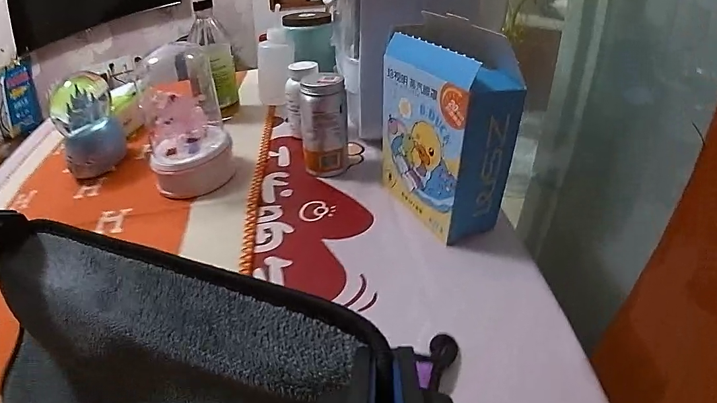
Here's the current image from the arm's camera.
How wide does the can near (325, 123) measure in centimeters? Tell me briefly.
The can near (325, 123) is roughly 5.4 centimeters across.
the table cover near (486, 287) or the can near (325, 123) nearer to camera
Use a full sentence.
Between the table cover near (486, 287) and the can near (325, 123), the lens is nearest to the table cover.
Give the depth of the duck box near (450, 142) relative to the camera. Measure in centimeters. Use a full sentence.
The camera sees the duck box near (450, 142) at a depth of 32.0 centimeters.
